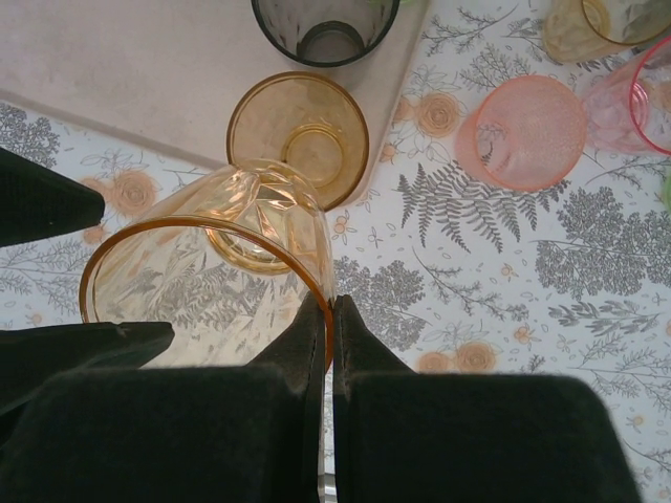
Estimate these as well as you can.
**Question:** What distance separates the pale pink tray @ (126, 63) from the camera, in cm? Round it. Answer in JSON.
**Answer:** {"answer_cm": 37}

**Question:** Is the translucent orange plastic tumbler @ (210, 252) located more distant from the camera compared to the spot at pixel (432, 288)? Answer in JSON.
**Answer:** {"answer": false}

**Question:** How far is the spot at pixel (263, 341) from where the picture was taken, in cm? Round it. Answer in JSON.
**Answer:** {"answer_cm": 17}

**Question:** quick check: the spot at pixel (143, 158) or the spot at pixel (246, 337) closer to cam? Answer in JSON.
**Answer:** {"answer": "spot at pixel (246, 337)"}

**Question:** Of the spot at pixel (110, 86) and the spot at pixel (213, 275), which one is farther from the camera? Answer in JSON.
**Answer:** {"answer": "spot at pixel (110, 86)"}

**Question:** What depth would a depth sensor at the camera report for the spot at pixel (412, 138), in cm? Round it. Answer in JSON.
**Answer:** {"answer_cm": 37}

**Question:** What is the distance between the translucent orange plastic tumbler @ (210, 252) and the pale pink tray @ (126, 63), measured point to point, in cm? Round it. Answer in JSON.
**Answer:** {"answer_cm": 28}

